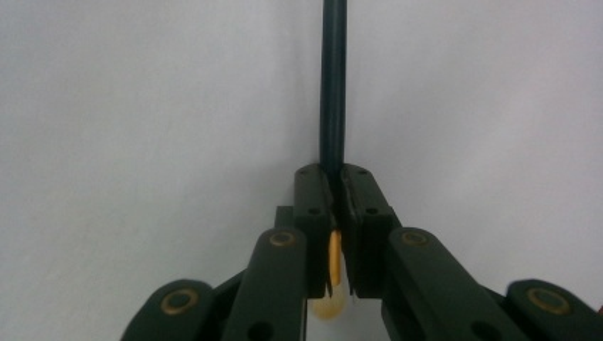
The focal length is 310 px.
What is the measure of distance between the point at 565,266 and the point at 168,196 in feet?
0.536

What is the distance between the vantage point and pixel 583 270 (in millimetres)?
132

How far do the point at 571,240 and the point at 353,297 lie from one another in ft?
0.325

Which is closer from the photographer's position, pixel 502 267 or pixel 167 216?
pixel 167 216

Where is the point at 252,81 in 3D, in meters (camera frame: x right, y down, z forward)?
(-0.017, -0.031, 0.107)

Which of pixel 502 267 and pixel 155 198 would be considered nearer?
pixel 155 198

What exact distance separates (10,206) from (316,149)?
10.2cm

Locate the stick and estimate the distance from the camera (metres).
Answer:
(332, 100), 0.083 metres

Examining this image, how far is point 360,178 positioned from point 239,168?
4.4 cm

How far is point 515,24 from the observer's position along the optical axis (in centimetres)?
11.9

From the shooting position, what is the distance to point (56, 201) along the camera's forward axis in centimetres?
10.1

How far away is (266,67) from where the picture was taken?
0.107 m

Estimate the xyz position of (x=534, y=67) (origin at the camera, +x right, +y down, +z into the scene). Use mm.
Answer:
(92, -41, 122)

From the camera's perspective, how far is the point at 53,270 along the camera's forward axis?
4.05 inches

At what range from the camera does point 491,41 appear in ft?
0.388

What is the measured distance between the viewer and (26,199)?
0.100m

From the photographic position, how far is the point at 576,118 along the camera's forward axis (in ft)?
0.414
